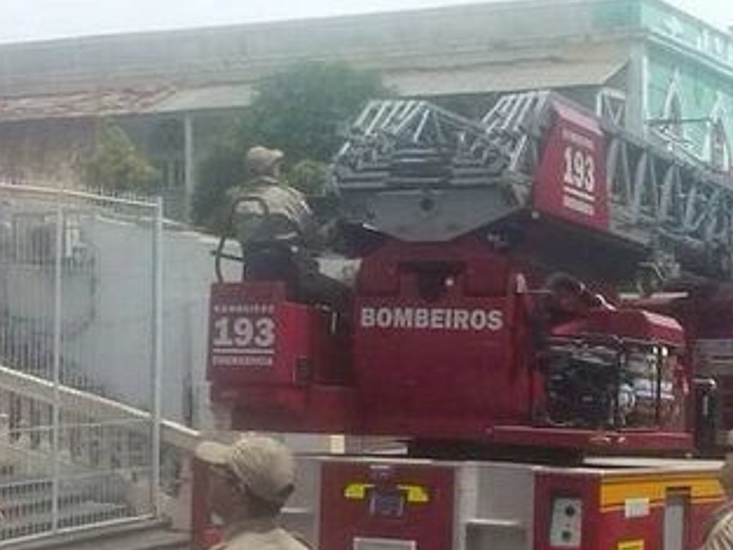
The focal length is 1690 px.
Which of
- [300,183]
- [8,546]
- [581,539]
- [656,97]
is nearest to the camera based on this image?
[581,539]

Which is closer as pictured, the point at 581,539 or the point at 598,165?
the point at 581,539

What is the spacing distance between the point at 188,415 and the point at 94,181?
13.9 metres

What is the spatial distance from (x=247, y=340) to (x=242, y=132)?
70.9 feet

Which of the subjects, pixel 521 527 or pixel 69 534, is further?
pixel 69 534

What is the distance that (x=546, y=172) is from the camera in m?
9.59

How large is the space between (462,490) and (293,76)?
22748mm

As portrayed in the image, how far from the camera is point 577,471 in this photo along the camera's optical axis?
8.86 metres

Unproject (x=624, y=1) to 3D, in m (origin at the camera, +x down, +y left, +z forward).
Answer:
(-5.76, -5.40, 35.49)

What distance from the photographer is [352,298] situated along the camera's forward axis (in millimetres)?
10071

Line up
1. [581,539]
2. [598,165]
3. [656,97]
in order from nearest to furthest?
[581,539]
[598,165]
[656,97]

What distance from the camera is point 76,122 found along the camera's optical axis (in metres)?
36.8

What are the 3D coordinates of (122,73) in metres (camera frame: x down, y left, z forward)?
(-4.61, 5.56, 39.88)

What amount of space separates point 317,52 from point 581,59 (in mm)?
5799

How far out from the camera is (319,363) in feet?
32.8

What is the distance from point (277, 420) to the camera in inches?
391

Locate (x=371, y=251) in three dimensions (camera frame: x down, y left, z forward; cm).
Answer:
(-14, -3, 1018)

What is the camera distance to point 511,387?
372 inches

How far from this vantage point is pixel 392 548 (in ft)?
30.2

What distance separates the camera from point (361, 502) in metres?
9.35

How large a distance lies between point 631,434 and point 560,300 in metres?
0.89

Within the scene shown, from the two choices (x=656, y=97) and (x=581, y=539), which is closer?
(x=581, y=539)

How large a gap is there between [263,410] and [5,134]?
2815 centimetres
